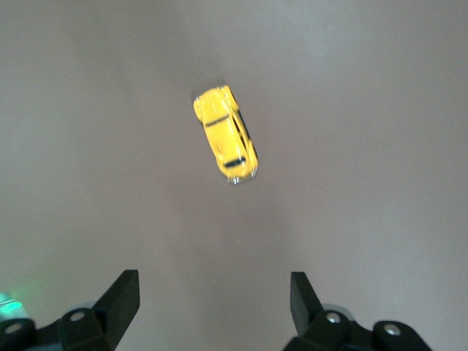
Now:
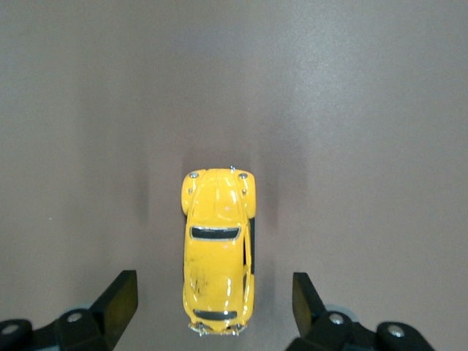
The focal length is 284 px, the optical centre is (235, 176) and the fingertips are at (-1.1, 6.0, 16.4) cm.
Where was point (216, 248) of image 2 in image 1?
[220, 127]
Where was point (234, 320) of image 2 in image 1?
[247, 165]
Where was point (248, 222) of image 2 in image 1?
[235, 112]
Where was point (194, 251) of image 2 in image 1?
[211, 133]
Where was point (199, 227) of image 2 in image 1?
[208, 122]
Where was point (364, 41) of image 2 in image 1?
out of view
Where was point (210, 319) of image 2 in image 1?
[234, 166]
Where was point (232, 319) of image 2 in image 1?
[245, 163]
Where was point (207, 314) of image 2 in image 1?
[230, 163]
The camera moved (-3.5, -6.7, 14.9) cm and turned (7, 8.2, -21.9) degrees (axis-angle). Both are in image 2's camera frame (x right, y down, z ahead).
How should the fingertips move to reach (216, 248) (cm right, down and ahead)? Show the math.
Same point in image 1: (220, 127)
Lens distortion: small
Without the rotation = (220, 127) rotated by (-7, -8.2, 21.9) degrees = (193, 151)
Disparity in y = 151 - 248 = -97 px
Pixels from centre = 151 - 176 = -25 px
Depth = (focal length * move down - pixels from centre * move ahead) / disparity = (284 * (-6.7) - (-25) * 14.9) / (-97) = (-1902.8 - (-372.5)) / (-97) = -1530.3 / (-97) = 15.8 cm
Right of the camera = (x - centre x) * depth / focal length = (216 - 235) * 15.8 / 284 = -1.1 cm
Down from the camera = (y - centre y) * depth / focal length = (248 - 176) * 15.8 / 284 = 4.0 cm
Offset = (right, down, depth) - fingertips = (-1.1, 4.0, 15.8) - (-1.1, 6.0, 16.4) = (0.0, -2.0, -0.6) cm
Would the fingertips close on that exact spot? no
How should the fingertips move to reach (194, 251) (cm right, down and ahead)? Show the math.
Same point in image 1: (211, 133)
Lens distortion: small
Without the rotation = (211, 133) rotated by (-7, -8.2, 21.9) degrees = (182, 153)
Disparity in y = 153 - 251 = -98 px
Pixels from centre = 153 - 176 = -23 px
Depth = (focal length * move down - pixels from centre * move ahead) / disparity = (284 * (-6.7) - (-23) * 14.9) / (-98) = (-1902.8 - (-342.7)) / (-98) = -1560.1 / (-98) = 15.9 cm
Right of the camera = (x - centre x) * depth / focal length = (194 - 235) * 15.9 / 284 = -2.3 cm
Down from the camera = (y - centre y) * depth / focal length = (251 - 176) * 15.9 / 284 = 4.2 cm
Offset = (right, down, depth) - fingertips = (-2.3, 4.2, 15.9) - (-1.1, 6.0, 16.4) = (-1.2, -1.8, -0.5) cm
Would the fingertips close on that exact spot? maybe
